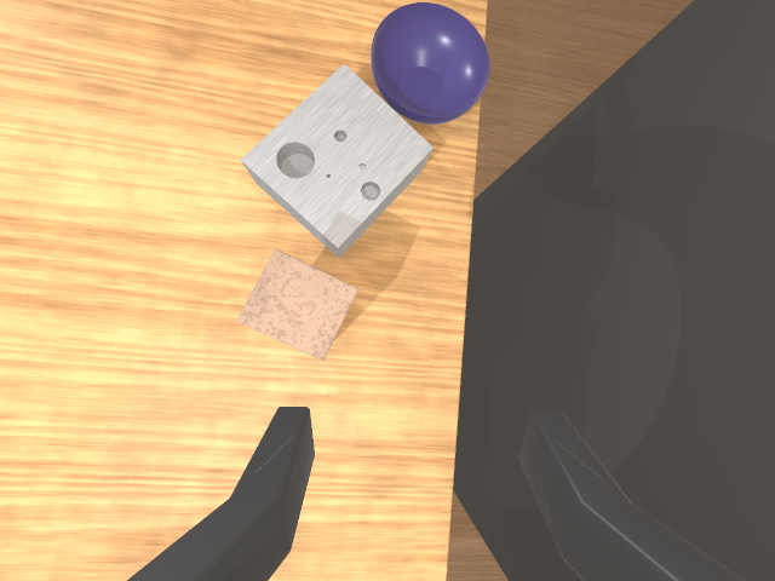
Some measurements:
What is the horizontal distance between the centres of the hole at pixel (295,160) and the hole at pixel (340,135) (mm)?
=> 58 mm
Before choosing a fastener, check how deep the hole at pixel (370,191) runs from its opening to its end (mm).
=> 12 mm
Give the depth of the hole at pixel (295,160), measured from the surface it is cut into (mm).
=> 25 mm
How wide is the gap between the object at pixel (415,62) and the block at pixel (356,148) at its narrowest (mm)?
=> 14 mm
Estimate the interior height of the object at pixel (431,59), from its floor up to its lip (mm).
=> 51 mm
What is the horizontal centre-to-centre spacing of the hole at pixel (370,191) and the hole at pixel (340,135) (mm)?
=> 72 mm
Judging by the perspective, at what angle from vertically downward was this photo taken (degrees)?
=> 9 deg
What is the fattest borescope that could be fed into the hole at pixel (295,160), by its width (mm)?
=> 42 mm
